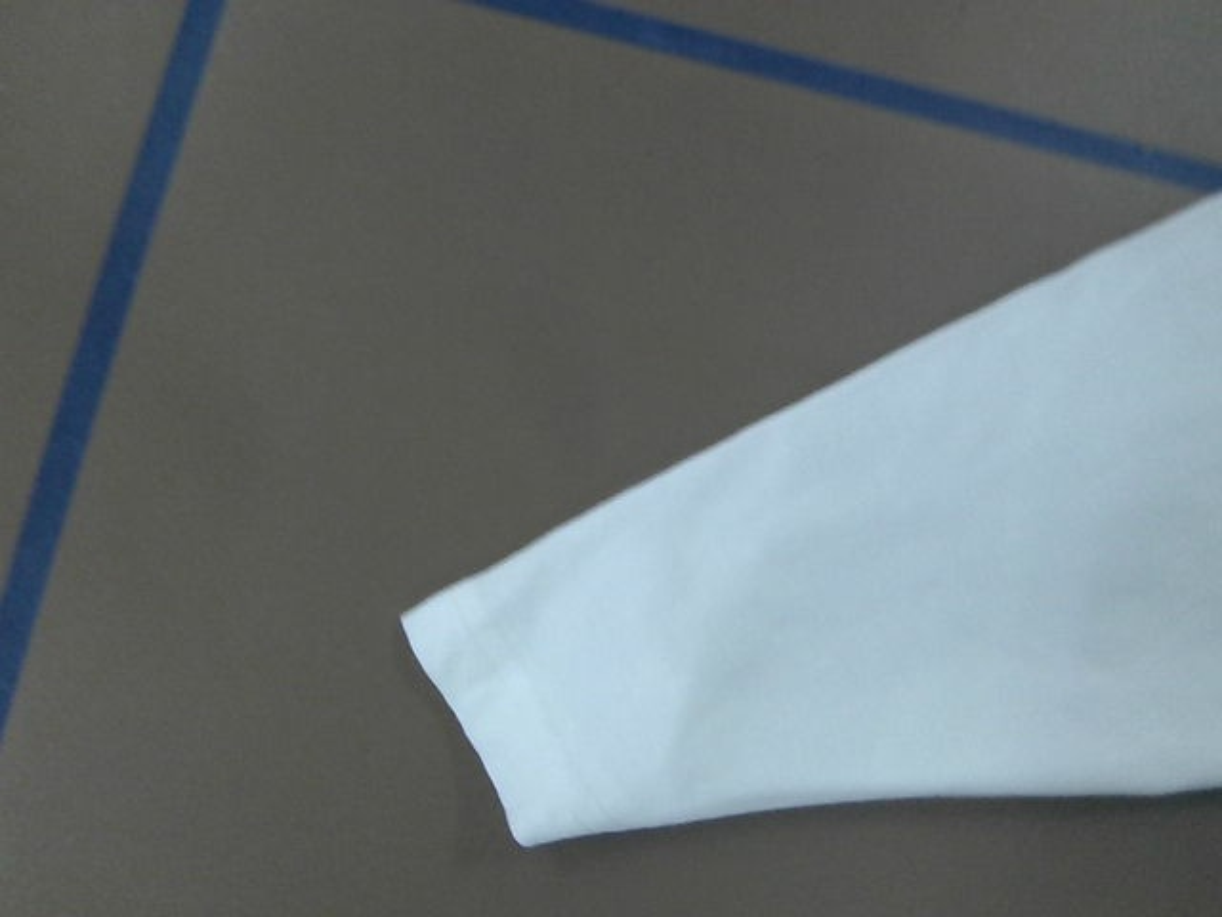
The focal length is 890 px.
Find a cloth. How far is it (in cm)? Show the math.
Location: (940, 581)
Edges: (805, 399), (995, 793)
Apparent size = sqrt((995 - 805)**2 + (793 - 399)**2) = 437 px
Actual size ~ 11.1 cm
Distance = focal length * actual size / apparent size = 890 * 11.1 / 437 = 22.6 cm
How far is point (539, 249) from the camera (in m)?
0.23
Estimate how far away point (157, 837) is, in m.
0.21
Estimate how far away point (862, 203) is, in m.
0.23
